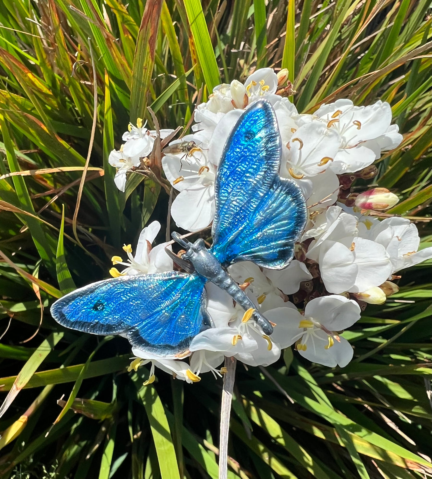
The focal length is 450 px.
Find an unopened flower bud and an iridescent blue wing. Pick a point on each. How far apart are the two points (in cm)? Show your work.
Unopened flower bud: at (376, 199), depth ≈ 15.6 cm
Iridescent blue wing: at (256, 195), depth ≈ 14.1 cm
Gap in the image plane ≈ 4.3 cm
Depth gap = 15.6 − 14.1 = 1.5 cm
Total distance = √(gap in the image plane² + depth gap²) = √(4.3² + 1.5²) = 4.6 cm
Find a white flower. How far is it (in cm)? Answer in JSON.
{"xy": [319, 328], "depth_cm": 14.9}
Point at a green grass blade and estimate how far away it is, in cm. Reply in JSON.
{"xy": [110, 170], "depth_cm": 18.7}
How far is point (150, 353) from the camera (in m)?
0.132
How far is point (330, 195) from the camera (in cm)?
14.1
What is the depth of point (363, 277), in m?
0.142
